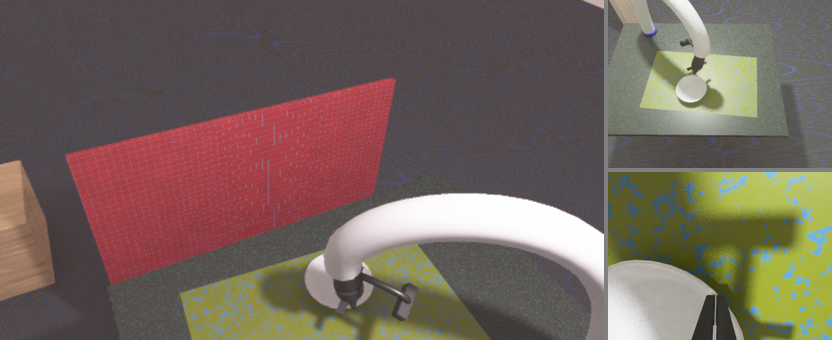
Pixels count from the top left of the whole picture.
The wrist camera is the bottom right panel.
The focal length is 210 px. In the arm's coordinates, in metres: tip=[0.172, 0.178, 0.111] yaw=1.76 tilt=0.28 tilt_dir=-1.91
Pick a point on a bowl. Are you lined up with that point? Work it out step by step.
Bowl: at (656, 302)
Where the gripper would land: (727, 271)
Error right in the image ≈ -0.076 m
Error up in the image ≈ -0.045 m
Image right, in the arm's axes = (cos(yaw), sin(yaw)) = (cos(1.76), sin(1.76)) = (-0.188, 0.982)
Image up, in the arm's axes = (-sin(yaw), cos(yaw)) = (-0.982, -0.188)
Move = error right × image right + error up × image up = -0.076 × (-0.188, 0.982) + (-0.045) × (-0.982, -0.188) = (0.058, -0.066) m
Target = tip + move = (0.172, 0.178) + (0.058, -0.066) = (0.230, 0.112) m
Distance to move = √(0.058² + (-0.066)²) = 0.088 m
Lined up (within 0.02 m)? 0.088 ≥ 0.02, so no
